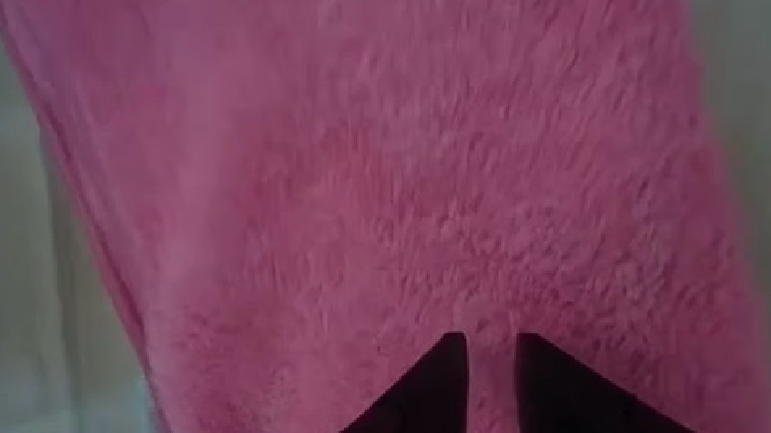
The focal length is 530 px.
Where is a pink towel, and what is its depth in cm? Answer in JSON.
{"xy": [388, 160], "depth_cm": 11.4}
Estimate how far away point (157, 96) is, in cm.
12.4
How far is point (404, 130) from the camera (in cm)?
11.2
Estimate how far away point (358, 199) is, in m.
0.117
